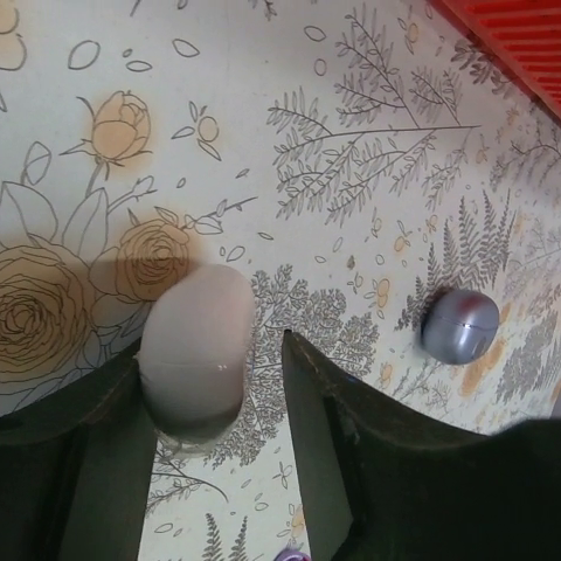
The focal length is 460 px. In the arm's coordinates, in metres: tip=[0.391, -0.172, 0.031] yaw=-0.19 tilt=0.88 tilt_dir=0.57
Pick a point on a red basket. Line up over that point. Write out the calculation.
Red basket: at (554, 41)
Going straight down, the gripper lands at: (193, 325)
Gap right in the picture ≈ 0.166 m
Gap up in the picture ≈ 0.103 m
Picture right, in the arm's axes = (cos(yaw), sin(yaw)) = (cos(-0.19), sin(-0.19)) = (0.982, -0.189)
Picture up, in the arm's axes = (-sin(yaw), cos(yaw)) = (0.189, 0.982)
Move = gap right * picture right + gap up * picture up = 0.166 * (0.982, -0.189) + 0.103 * (0.189, 0.982) = (0.182, 0.070) m
Target = tip + move = (0.391, -0.172) + (0.182, 0.070) = (0.573, -0.102) m
Distance to move = sqrt(0.182^2 + 0.070^2) = 0.195 m
Lined up already (within 0.02 m)? 0.195 >= 0.02, so no
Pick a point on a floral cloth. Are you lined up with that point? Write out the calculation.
Floral cloth: at (66, 154)
Going straight down, the gripper lands at: (193, 325)
Gap right in the picture ≈ -0.040 m
Gap up in the picture ≈ 0.059 m
Picture right, in the arm's axes = (cos(yaw), sin(yaw)) = (cos(-0.19), sin(-0.19)) = (0.982, -0.189)
Picture up, in the arm's axes = (-sin(yaw), cos(yaw)) = (0.189, 0.982)
Move = gap right * picture right + gap up * picture up = -0.040 * (0.982, -0.189) + 0.059 * (0.189, 0.982) = (-0.028, 0.065) m
Target = tip + move = (0.391, -0.172) + (-0.028, 0.065) = (0.363, -0.107) m
Distance to move = sqrt((-0.028)^2 + 0.065^2) = 0.071 m
Lined up (within 0.02 m)? 0.071 >= 0.02, so no
